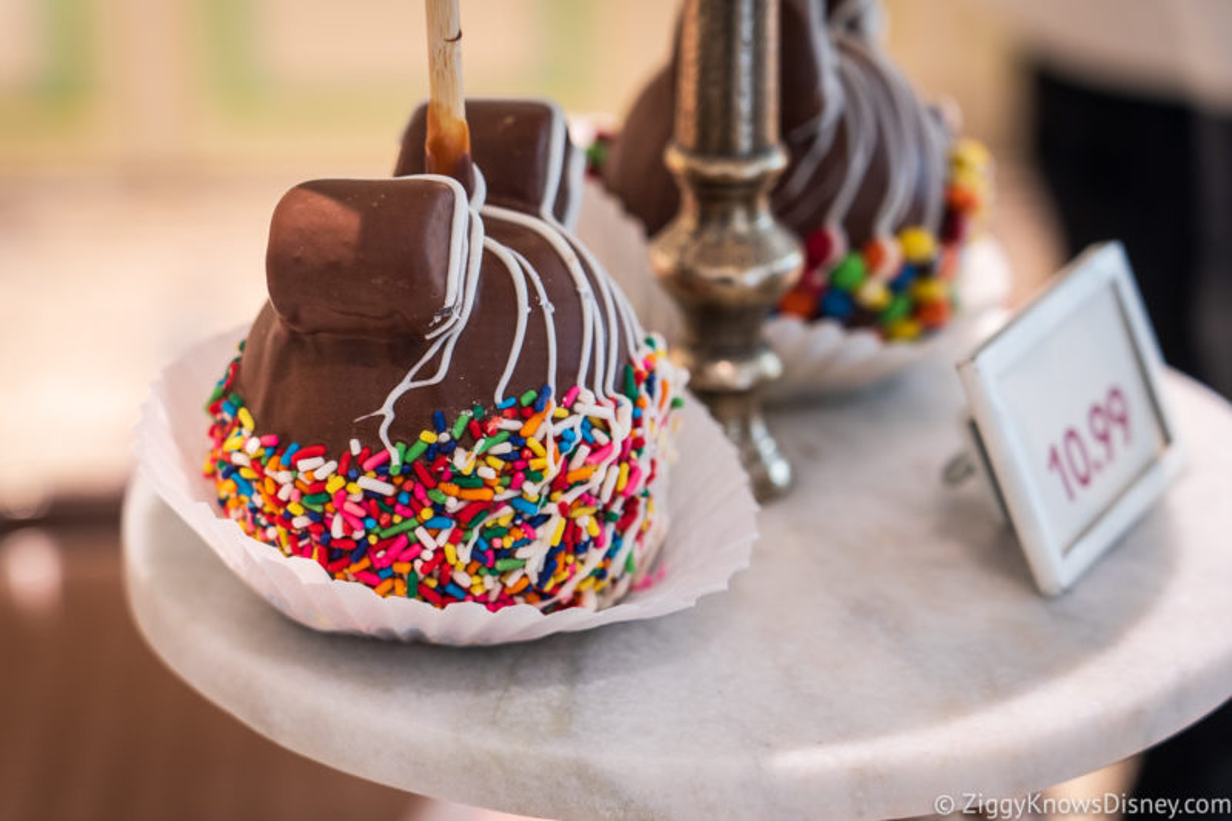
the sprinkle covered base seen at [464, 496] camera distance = 0.386 metres.
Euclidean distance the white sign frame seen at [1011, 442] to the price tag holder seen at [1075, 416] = 0.028 metres.
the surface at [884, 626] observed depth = 0.427 metres.
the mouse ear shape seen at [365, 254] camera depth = 0.371 metres.
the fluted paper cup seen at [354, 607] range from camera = 0.395 metres.
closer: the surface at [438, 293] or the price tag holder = The surface at [438, 293].
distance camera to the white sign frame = 0.432 metres.
